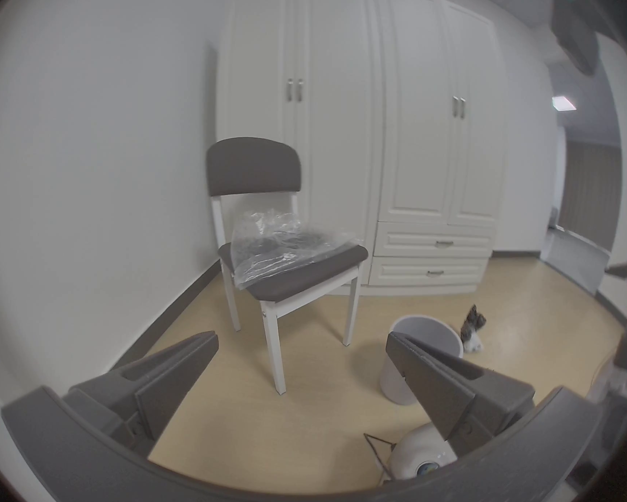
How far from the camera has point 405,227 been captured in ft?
2.92

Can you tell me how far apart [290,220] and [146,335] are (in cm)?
80.6

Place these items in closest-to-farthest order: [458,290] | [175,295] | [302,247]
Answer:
[302,247]
[175,295]
[458,290]

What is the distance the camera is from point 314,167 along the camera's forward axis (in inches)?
31.74

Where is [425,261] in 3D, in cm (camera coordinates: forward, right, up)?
(96.2, 62.1, -6.2)

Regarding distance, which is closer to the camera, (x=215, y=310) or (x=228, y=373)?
(x=228, y=373)

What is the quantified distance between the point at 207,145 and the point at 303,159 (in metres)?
0.72

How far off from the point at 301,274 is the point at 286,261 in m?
0.04

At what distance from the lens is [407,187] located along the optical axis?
81.6cm

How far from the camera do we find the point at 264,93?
0.67 meters

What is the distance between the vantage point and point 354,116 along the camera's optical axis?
2.312 ft

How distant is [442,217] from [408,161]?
34.4 cm

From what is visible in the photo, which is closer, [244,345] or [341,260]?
[341,260]

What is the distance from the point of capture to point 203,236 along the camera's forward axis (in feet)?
3.54

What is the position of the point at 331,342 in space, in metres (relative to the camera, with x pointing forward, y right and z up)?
(0.766, 0.079, -0.391)

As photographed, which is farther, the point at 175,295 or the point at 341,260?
the point at 175,295

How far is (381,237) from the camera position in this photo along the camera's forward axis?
3.021 ft

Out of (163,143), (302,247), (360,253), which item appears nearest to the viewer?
(302,247)

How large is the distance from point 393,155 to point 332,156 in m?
0.28

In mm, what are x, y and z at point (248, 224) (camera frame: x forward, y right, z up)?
(558, -201, 82)

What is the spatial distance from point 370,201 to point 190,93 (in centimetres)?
116.2

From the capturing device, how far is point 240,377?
1.904ft

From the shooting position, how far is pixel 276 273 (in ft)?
1.33
